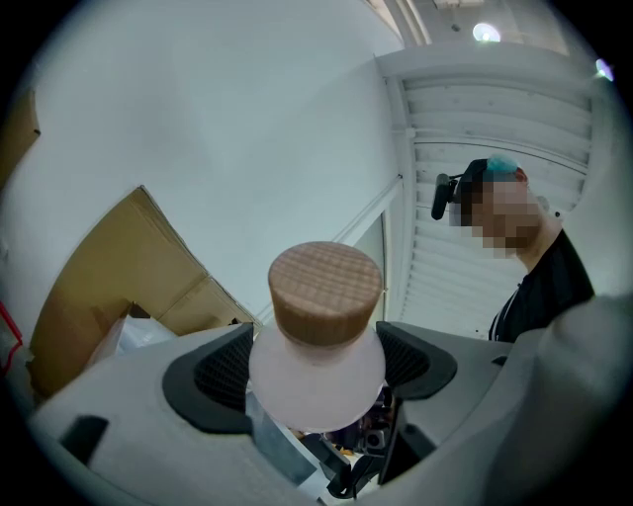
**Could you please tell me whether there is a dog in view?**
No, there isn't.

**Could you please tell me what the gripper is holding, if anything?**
A pale rounded object with a wooden top

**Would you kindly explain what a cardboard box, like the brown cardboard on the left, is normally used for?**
It is normally used for packing, storing or shipping things.

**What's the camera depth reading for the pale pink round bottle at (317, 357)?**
6.4 centimeters

